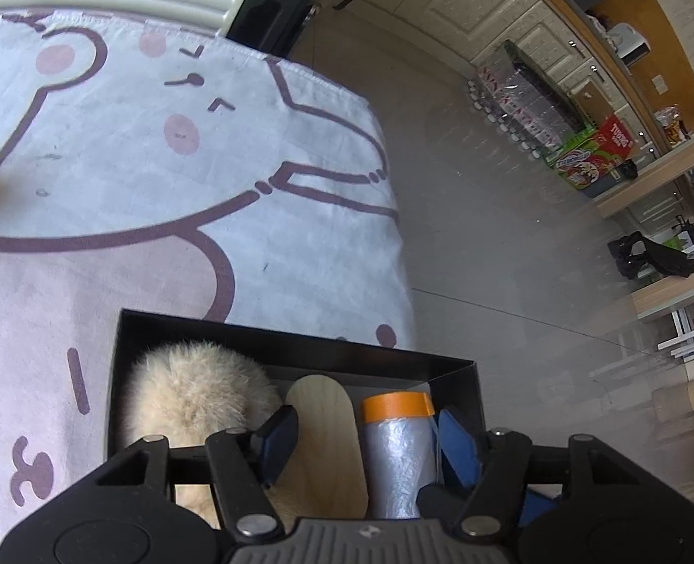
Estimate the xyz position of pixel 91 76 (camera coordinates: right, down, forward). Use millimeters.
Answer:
(-225, -189, 242)

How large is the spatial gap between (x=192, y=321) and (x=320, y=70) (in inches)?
30.43

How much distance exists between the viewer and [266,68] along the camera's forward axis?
0.347m

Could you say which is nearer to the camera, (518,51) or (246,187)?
(246,187)

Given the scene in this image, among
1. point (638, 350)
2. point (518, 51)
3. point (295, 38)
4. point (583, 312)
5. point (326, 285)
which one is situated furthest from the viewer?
point (638, 350)

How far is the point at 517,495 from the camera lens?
63mm

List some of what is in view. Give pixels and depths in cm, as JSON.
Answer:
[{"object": "cream fur pompom", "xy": [192, 392], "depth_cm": 12.6}, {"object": "black box", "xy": [451, 362], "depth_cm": 21.8}, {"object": "cartoon-printed sheet", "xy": [116, 199], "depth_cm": 21.6}]

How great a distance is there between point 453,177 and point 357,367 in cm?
71.7

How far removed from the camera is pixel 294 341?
0.171 m

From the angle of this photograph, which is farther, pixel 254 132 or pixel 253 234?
pixel 254 132

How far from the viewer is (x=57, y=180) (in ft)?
0.646

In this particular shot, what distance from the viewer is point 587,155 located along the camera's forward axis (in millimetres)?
1238

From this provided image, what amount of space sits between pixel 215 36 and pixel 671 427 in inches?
80.59

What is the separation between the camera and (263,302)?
0.241 meters

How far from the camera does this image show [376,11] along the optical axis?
1.019 meters

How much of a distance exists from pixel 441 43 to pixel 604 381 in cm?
121.7

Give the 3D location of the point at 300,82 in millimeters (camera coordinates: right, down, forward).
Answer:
(-52, -214, 365)

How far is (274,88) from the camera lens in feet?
1.134
